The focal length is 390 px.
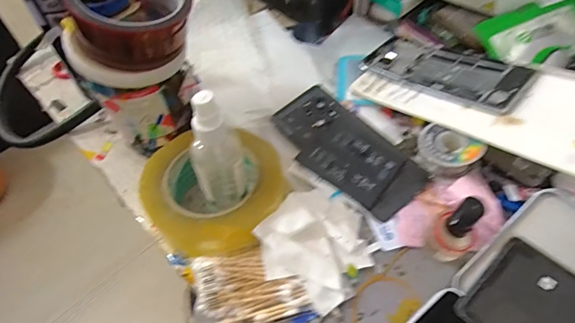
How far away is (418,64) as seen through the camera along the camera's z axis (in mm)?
430

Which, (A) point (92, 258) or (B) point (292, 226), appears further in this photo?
(A) point (92, 258)

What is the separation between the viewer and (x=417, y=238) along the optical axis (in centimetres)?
33.0

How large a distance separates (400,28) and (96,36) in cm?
34.9

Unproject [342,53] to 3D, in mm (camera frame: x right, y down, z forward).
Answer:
(68, -134, 479)

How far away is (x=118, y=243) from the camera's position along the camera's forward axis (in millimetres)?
1150

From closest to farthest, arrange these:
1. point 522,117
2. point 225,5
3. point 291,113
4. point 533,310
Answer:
point 533,310, point 522,117, point 291,113, point 225,5

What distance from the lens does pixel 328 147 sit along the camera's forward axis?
378 mm

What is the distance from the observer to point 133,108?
13.68 inches

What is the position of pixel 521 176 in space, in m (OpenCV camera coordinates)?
(0.215, 0.014, 0.354)

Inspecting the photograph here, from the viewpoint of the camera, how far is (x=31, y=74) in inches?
20.32

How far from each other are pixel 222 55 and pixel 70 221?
1039 mm

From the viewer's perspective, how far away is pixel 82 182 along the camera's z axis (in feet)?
4.234

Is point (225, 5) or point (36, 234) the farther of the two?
point (36, 234)

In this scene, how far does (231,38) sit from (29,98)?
289 mm

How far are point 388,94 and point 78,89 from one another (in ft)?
1.236

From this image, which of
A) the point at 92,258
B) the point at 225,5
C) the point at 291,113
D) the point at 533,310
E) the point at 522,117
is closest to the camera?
the point at 533,310

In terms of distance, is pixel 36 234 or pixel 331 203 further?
pixel 36 234

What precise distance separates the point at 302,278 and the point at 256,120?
0.565 feet

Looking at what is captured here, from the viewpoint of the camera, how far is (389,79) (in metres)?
0.425

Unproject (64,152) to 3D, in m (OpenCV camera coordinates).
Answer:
(-0.757, -0.029, 1.309)

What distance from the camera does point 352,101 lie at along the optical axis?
418mm

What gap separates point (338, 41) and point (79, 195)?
112.5 centimetres
